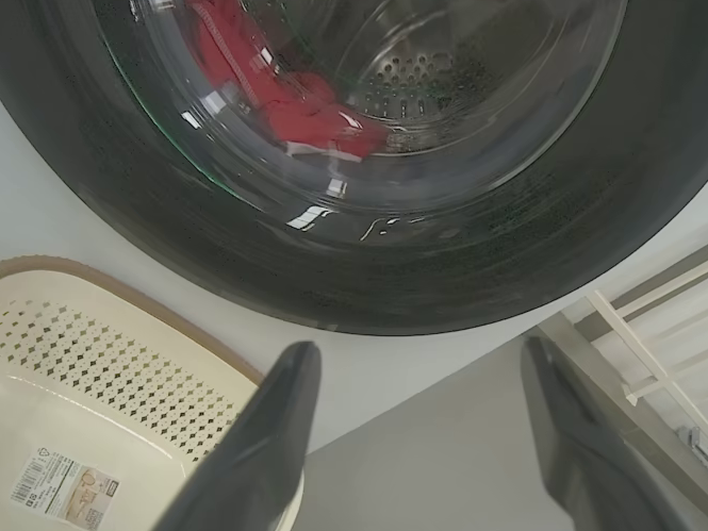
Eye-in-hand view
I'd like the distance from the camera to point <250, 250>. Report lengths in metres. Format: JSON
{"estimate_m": 0.417}

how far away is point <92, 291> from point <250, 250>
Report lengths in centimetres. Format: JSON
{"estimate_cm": 16.7}

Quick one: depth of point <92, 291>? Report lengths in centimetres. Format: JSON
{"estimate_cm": 48.2}

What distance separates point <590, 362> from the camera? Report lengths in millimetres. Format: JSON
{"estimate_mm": 1665}

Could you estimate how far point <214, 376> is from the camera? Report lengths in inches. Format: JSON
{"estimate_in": 21.0}

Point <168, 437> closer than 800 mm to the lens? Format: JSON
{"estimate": true}

